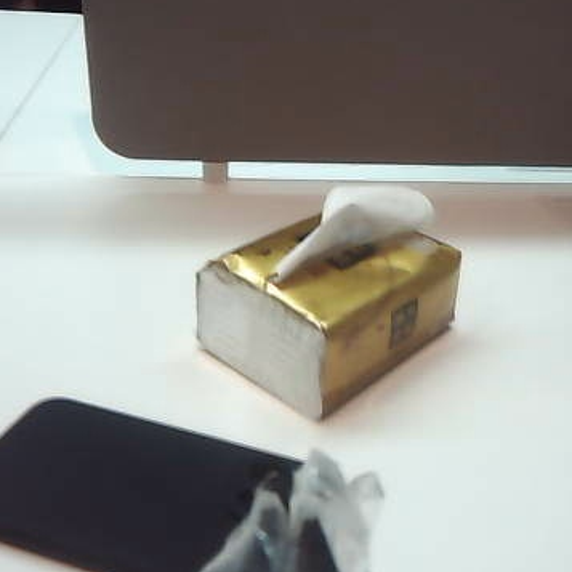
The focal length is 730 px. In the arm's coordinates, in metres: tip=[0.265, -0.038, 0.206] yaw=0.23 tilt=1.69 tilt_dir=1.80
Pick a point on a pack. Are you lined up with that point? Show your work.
Pack: pixel (330, 313)
Going straight down, the gripper lands: below the image
Offset right in the image ≈ -0.001 m
Offset up in the image ≈ 0.261 m
Image right, in the arm's axes = (cos(yaw), sin(yaw)) = (cos(0.23), sin(0.23)) = (0.974, 0.228)
Image up, in the arm's axes = (-sin(yaw), cos(yaw)) = (-0.228, 0.974)
Move = offset right × image right + offset up × image up = -0.001 × (0.974, 0.228) + 0.261 × (-0.228, 0.974) = (-0.060, 0.254) m
Target = tip + move = (0.265, -0.038) + (-0.060, 0.254) = (0.205, 0.216) m
Length of the move = √((-0.060)² + 0.254²) = 0.261 m
Lined up (within 0.02 m)? 0.261 ≥ 0.02, so no
